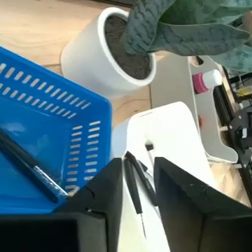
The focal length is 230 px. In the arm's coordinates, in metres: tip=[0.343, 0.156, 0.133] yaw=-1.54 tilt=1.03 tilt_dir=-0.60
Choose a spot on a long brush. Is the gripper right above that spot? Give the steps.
Long brush: pixel (0, 138)
Where the gripper would land: (22, 195)
Offset right in the picture ≈ -0.031 m
Offset up in the picture ≈ 0.043 m
Picture right, in the arm's axes = (cos(yaw), sin(yaw)) = (cos(-1.54), sin(-1.54)) = (0.031, -1.000)
Picture up, in the arm's axes = (-sin(yaw), cos(yaw)) = (1.000, 0.031)
Move = offset right × picture right + offset up × picture up = -0.031 × (0.031, -1.000) + 0.043 × (1.000, 0.031) = (0.042, 0.032) m
Target = tip + move = (0.343, 0.156) + (0.042, 0.032) = (0.385, 0.188) m
Length of the move = √(0.042² + 0.032²) = 0.053 m
Lined up (within 0.02 m)? 0.053 ≥ 0.02, so no
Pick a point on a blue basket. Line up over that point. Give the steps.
Blue basket: pixel (61, 103)
Where the gripper would land: (22, 195)
Offset right in the picture ≈ 0.012 m
Offset up in the picture ≈ 0.087 m
Picture right, in the arm's axes = (cos(yaw), sin(yaw)) = (cos(-1.54), sin(-1.54)) = (0.031, -1.000)
Picture up, in the arm's axes = (-sin(yaw), cos(yaw)) = (1.000, 0.031)
Move = offset right × picture right + offset up × picture up = 0.012 × (0.031, -1.000) + 0.087 × (1.000, 0.031) = (0.087, -0.009) m
Target = tip + move = (0.343, 0.156) + (0.087, -0.009) = (0.430, 0.147) m
Length of the move = √(0.087² + (-0.009)²) = 0.087 m
Lined up to begin with (within 0.02 m)? 0.087 ≥ 0.02, so no
